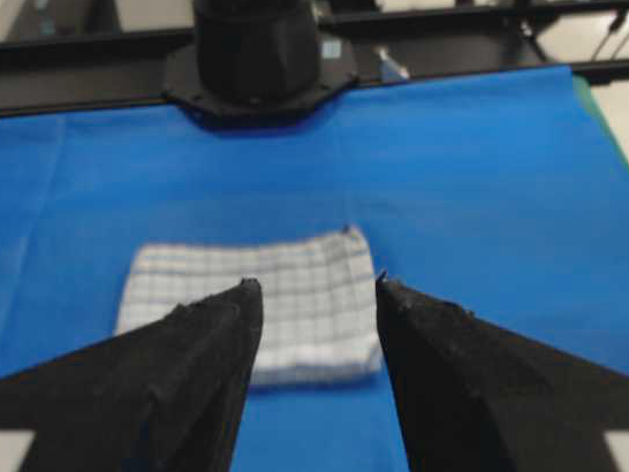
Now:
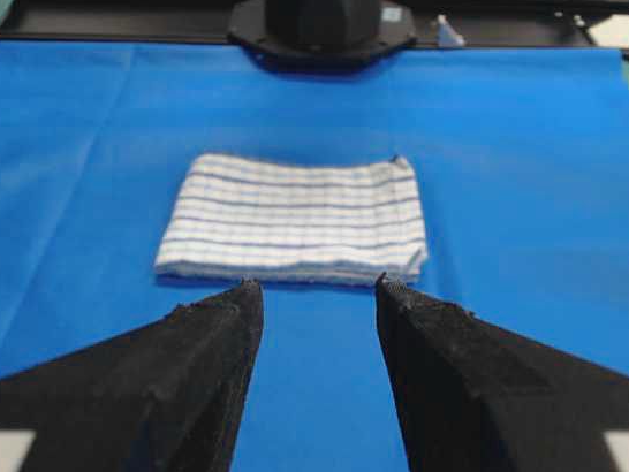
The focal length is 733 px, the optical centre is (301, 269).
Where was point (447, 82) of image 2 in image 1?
[395, 124]
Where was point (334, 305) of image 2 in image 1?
[295, 415]
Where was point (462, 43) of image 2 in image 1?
[406, 76]
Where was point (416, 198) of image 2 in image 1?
[371, 276]
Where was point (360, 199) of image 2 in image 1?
[313, 281]
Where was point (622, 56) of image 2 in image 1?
[573, 73]
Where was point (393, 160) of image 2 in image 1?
[345, 231]
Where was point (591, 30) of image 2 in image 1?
[539, 39]
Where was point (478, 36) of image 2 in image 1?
[422, 62]
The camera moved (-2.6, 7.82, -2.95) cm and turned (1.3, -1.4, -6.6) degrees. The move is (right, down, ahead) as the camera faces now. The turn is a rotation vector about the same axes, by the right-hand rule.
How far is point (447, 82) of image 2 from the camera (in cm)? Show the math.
In image 1: (395, 124)
Lens distortion: small
Corrected for the turn = (395, 124) rotated by (-1.3, 1.4, 6.6) degrees = (428, 153)
Disparity in y = 153 - 82 = 71 px
Pixels from centre = 153 - 269 = -116 px
Depth = (focal length * move down - pixels from centre * move ahead) / disparity = (733 * 7.82 - (-116) * (-2.95)) / 71 = (5732.06 - 342.2) / 71 = 5389.86 / 71 = 75.9 cm
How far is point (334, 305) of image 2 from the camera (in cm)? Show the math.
In image 1: (295, 415)
Lens distortion: small
Corrected for the turn = (295, 415) rotated by (-1.3, 1.4, 6.6) degrees = (295, 432)
Disparity in y = 432 - 305 = 127 px
Pixels from centre = 432 - 269 = 163 px
Depth = (focal length * move down - pixels from centre * move ahead) / disparity = (733 * 7.82 - 163 * (-2.95)) / 127 = (5732.06 - (-480.85)) / 127 = 6212.91 / 127 = 48.9 cm
